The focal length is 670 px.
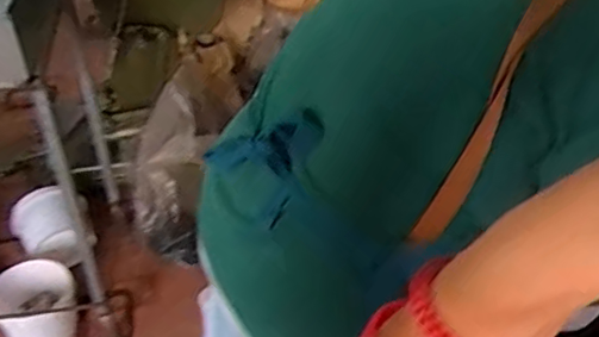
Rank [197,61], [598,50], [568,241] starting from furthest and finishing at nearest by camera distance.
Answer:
[197,61], [598,50], [568,241]

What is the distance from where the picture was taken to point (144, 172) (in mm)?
1780

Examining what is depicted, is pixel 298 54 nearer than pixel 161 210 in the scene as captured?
Yes

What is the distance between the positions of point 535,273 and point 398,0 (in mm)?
462

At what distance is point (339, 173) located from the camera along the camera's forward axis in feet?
2.16

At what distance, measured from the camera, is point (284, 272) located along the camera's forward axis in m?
0.72

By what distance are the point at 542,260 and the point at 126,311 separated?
5.596 feet

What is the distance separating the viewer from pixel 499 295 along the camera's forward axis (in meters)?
0.20

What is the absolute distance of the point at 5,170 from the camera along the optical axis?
84.11 inches

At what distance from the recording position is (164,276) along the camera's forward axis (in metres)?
1.79

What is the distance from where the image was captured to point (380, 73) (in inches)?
24.84

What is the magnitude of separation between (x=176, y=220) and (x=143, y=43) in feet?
1.61

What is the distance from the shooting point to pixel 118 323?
1707 millimetres

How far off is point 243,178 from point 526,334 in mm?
543

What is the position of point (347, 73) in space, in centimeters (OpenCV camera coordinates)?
(4.5, -9.0, 63.1)

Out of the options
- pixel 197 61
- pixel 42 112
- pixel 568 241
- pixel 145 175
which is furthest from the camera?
pixel 197 61

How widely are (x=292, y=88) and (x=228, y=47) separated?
140.1 cm

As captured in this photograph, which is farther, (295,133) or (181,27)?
(181,27)

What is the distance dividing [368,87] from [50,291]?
1.37 meters

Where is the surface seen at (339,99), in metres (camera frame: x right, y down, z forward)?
(0.039, -0.066, 0.633)

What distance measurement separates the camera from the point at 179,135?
1663 millimetres

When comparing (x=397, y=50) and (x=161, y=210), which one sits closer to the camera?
(x=397, y=50)

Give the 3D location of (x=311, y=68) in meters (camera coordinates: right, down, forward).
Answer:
(0.012, -0.097, 0.645)
